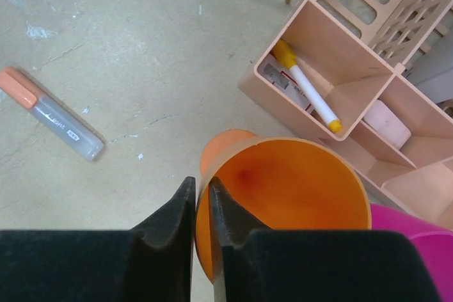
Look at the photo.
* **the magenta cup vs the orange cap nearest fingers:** the magenta cup
